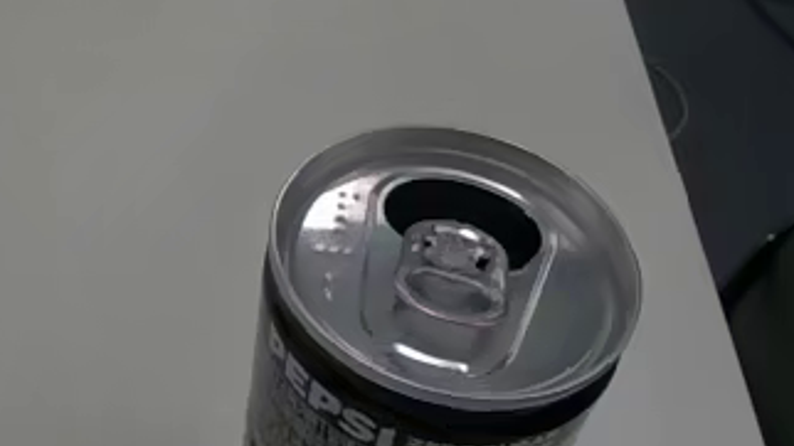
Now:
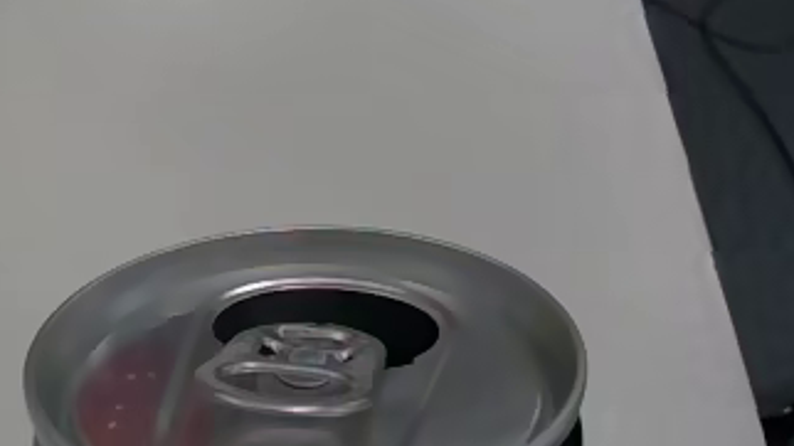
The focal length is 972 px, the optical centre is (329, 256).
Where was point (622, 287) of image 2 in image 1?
[536, 73]
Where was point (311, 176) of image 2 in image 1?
[244, 5]
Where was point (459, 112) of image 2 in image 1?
out of view
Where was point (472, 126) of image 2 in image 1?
out of view
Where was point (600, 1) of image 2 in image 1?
out of view
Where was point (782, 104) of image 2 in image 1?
out of view
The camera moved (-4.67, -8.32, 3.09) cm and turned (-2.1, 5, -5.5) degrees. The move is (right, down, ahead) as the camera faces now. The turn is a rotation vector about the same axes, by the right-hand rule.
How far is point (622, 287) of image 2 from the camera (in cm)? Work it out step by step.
Match in image 1: (536, 73)
Lens distortion: small
Without the rotation = (536, 73) rotated by (2.1, -5, 5.5) degrees = (468, 56)
Shift in y = 56 - 287 = -231 px
Pixels from centre = 56 - 256 = -200 px
Depth = (focal length × move down - pixels from centre × move ahead) / shift = (972 × (-8.32) - (-200) × 3.09) / (-231) = (-8087.04 - (-618)) / (-231) = -7469.04 / (-231) = 32.3 cm
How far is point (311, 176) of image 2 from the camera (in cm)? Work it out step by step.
Match in image 1: (244, 5)
Lens distortion: small
Without the rotation = (244, 5) rotated by (2.1, -5, 5.5) degrees = (183, -48)
Shift in y = -48 - 176 = -224 px
Pixels from centre = -48 - 256 = -304 px
Depth = (focal length × move down - pixels from centre × move ahead) / shift = (972 × (-8.32) - (-304) × 3.09) / (-224) = (-8087.04 - (-939.36)) / (-224) = -7147.68 / (-224) = 31.9 cm
